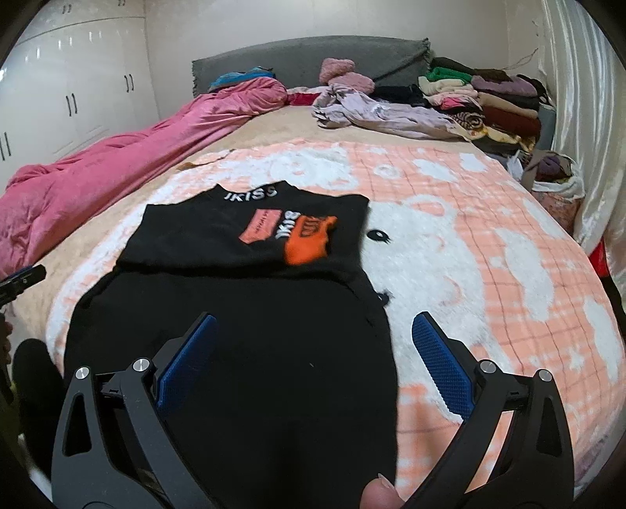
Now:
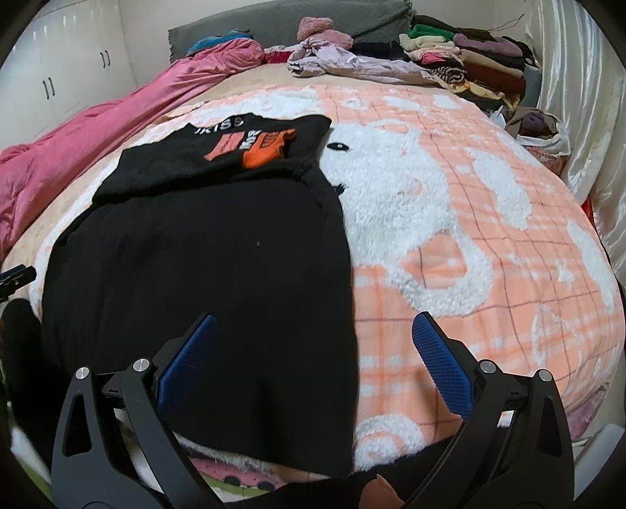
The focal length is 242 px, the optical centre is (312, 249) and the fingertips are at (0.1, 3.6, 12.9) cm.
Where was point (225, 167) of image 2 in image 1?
[266, 262]
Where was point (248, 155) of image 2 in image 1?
[289, 248]
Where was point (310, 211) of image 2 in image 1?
[359, 329]
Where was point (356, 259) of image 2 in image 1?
[401, 379]
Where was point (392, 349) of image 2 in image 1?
[424, 452]
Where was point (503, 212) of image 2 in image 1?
[529, 306]
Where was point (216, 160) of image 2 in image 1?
[254, 248]
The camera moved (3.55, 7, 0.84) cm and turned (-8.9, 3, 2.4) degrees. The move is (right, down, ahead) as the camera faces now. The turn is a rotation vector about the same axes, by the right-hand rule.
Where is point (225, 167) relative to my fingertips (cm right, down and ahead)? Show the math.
In image 1: (266, 262)
Lens distortion: too large to triangulate
Depth by eye ≈ 25.3 cm
Right of the camera ≈ -10.1 cm
Down from the camera ≈ -9.4 cm
From the fingertips = (right, down, depth) − fingertips = (-10.1, -9.4, 25.3) − (0.1, 3.6, 12.9) = (-10.2, -13.0, 12.4) cm
Between the fingers? no
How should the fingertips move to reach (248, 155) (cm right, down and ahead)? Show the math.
In image 1: (289, 248)
Lens distortion: too large to triangulate
Depth by eye ≈ 26.4 cm
Right of the camera ≈ -7.7 cm
Down from the camera ≈ -11.2 cm
From the fingertips = (right, down, depth) − fingertips = (-7.7, -11.2, 26.4) − (0.1, 3.6, 12.9) = (-7.8, -14.8, 13.5) cm
Between the fingers? no
